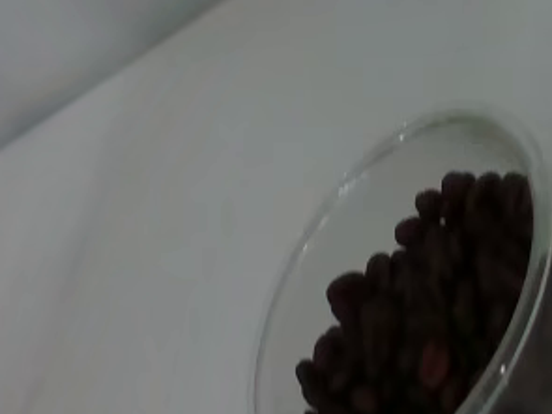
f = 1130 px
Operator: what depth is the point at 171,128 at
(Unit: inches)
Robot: 21.2 inches
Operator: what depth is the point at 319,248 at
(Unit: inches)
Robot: 9.8 inches
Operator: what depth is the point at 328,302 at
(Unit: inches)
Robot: 9.7 inches
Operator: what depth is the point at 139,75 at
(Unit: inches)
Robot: 23.8 inches
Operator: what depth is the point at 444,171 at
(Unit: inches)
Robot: 9.5 inches
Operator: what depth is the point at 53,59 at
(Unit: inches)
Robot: 25.5 inches
